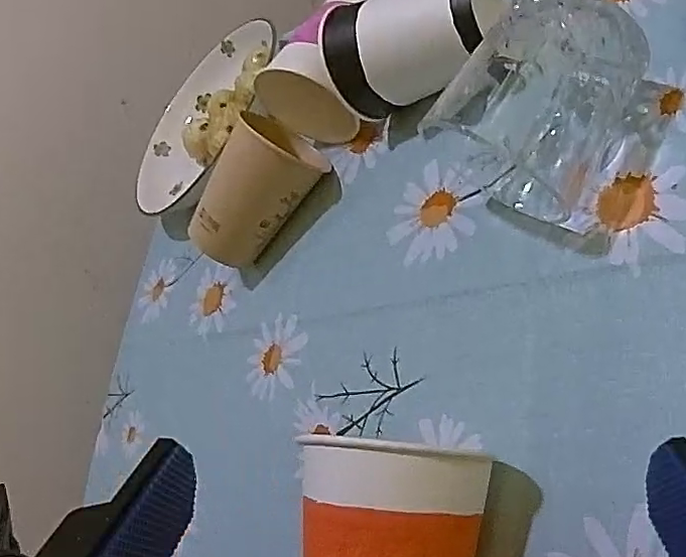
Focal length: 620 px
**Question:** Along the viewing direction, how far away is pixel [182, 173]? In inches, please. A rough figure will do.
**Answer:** It's roughly 23 in from the lens.

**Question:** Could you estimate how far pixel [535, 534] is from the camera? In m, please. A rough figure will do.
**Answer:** 0.21 m.

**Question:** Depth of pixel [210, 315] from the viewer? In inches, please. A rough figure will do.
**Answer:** I'd estimate 17 in.

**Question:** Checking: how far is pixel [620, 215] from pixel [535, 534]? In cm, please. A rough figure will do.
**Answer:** approx 13 cm

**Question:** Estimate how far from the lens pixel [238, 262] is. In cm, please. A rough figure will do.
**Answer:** It's roughly 41 cm from the lens.

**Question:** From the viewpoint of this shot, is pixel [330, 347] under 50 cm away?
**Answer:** Yes.

